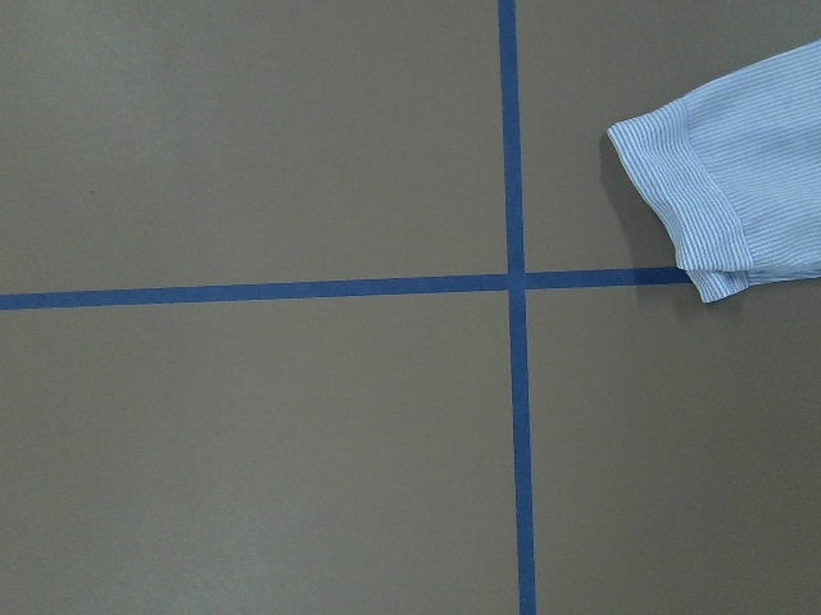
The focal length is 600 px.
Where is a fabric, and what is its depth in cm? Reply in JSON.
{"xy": [725, 160], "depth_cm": 33.8}
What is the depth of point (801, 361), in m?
0.339
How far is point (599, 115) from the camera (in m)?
0.347
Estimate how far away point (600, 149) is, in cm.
34.8
